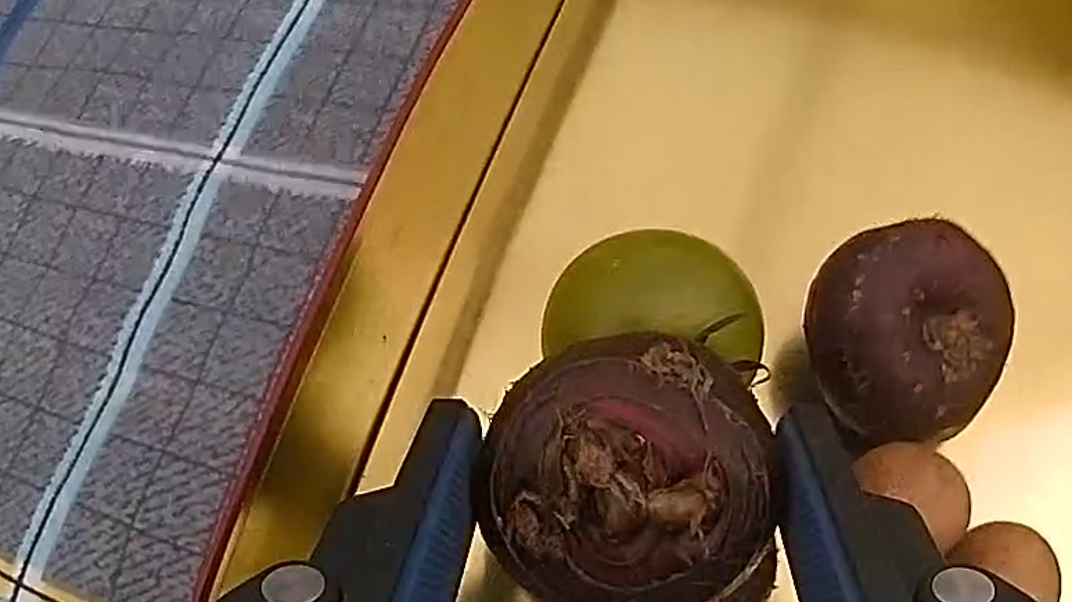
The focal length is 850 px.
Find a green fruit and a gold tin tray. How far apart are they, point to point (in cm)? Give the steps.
Green fruit: pixel (654, 280), depth ≈ 13.7 cm
Gold tin tray: pixel (792, 4), depth ≈ 21.6 cm
Offset across the image ≈ 7.5 cm
Depth offset = 21.6 - 13.7 = 7.9 cm
Straight-line distance = √(offset across the image² + depth offset²) = √(7.5² + 7.9²) = 10.9 cm
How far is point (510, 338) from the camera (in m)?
0.166
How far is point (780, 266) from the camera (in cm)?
17.7
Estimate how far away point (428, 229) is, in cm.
15.6
